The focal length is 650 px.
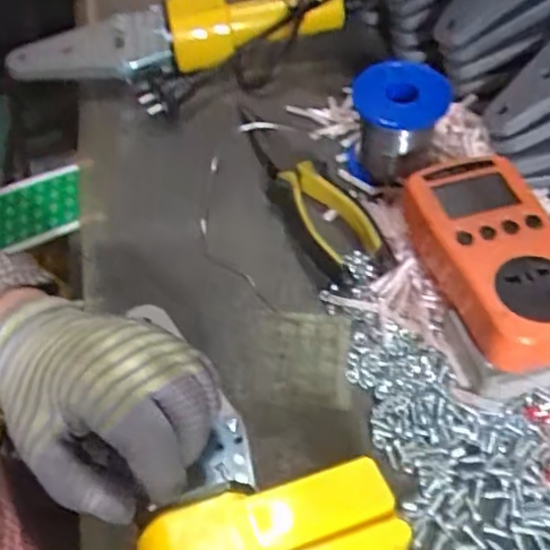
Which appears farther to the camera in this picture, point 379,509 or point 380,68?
point 380,68

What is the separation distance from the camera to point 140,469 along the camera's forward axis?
0.278m

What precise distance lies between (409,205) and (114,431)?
0.212 meters

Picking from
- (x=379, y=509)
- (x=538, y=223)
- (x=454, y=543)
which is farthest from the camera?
(x=538, y=223)

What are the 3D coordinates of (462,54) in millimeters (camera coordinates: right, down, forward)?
(137, -161, 478)

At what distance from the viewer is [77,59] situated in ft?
1.743

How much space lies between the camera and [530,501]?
0.331 metres

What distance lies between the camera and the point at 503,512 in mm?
330

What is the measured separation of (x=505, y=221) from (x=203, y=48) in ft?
0.993

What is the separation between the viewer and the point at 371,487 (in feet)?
0.968

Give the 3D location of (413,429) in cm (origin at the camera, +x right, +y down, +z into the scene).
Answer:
(7.4, 8.2, 35.5)

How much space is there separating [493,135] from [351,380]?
0.193m

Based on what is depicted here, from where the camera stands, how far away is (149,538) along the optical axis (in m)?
0.284

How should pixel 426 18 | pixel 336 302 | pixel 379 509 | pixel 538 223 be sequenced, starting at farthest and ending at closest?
pixel 426 18 → pixel 336 302 → pixel 538 223 → pixel 379 509

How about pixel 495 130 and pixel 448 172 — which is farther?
pixel 495 130

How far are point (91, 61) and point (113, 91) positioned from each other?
1.50 inches

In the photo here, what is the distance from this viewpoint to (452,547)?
32.3 cm

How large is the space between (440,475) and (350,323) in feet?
0.330

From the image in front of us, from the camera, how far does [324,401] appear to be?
1.215ft

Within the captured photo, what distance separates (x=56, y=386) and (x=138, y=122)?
27.8 cm

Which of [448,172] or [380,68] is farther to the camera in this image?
[380,68]

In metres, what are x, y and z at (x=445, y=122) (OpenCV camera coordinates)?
(0.124, -0.111, 0.479)

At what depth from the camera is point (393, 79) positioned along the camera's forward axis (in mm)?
439
